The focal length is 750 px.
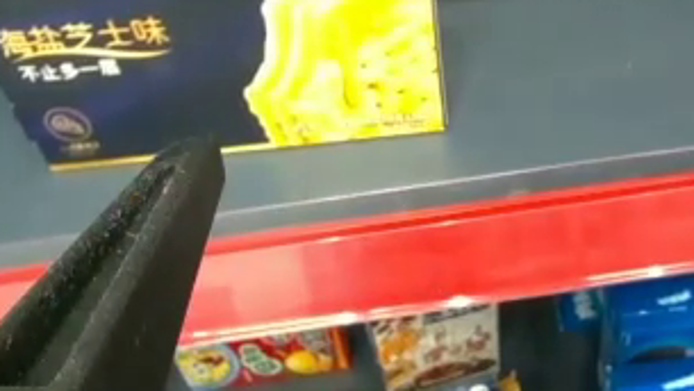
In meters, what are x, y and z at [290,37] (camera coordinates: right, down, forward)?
(-0.018, -0.053, 0.257)

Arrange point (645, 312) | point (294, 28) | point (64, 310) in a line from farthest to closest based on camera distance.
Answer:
point (645, 312) → point (294, 28) → point (64, 310)

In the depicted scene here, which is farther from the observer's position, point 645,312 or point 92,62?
point 645,312

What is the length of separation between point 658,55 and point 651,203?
0.254ft

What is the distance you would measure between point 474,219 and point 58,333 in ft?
0.61

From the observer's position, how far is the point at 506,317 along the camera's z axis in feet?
2.27

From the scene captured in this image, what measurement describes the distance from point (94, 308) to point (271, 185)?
18.7 cm

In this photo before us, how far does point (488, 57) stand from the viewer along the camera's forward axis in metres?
0.31

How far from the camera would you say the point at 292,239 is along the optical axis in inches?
10.42

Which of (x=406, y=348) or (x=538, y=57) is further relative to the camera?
(x=406, y=348)

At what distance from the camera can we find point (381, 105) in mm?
276

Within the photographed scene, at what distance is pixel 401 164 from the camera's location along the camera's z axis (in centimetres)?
27.4

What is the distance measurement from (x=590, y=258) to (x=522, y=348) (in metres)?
0.42

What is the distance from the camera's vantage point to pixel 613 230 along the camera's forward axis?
261mm

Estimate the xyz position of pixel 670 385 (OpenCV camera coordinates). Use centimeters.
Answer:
(22.1, 13.0, 48.2)

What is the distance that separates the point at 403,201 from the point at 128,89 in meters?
0.10

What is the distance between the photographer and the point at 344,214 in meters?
0.27

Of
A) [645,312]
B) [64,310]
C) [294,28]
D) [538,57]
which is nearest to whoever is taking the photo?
[64,310]

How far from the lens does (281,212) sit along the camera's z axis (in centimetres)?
27.0

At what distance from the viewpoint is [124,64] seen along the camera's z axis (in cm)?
26.8

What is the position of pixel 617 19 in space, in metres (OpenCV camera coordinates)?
(0.122, -0.080, 0.322)

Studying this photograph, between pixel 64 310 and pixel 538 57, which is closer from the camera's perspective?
pixel 64 310

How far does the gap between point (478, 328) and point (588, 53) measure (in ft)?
1.13
